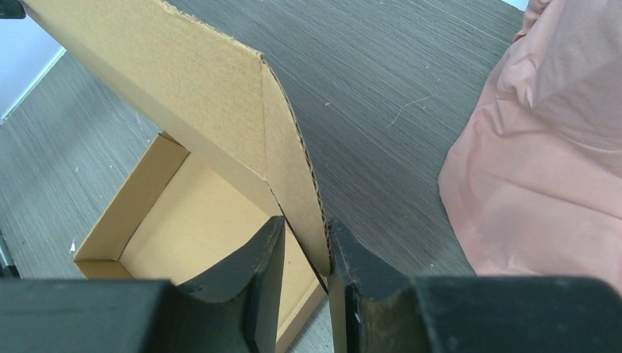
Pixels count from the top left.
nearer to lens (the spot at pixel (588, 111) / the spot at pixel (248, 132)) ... spot at pixel (248, 132)
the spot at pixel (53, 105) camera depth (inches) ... 23.1
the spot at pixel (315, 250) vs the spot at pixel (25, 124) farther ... spot at pixel (25, 124)
